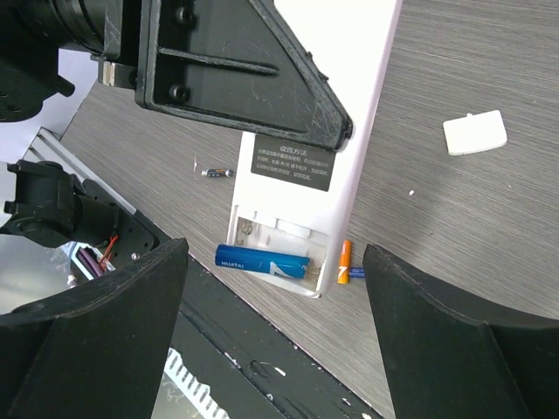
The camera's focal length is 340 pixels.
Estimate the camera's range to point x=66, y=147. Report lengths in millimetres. About 602 millimetres.
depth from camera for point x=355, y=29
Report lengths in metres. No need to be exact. 0.12 metres, roughly.
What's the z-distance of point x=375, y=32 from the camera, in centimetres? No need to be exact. It's 12 centimetres away.
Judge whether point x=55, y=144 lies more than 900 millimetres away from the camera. No.
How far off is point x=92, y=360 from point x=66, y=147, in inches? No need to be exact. roughly 25 inches
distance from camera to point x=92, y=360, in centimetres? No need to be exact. About 8 centimetres from the camera.
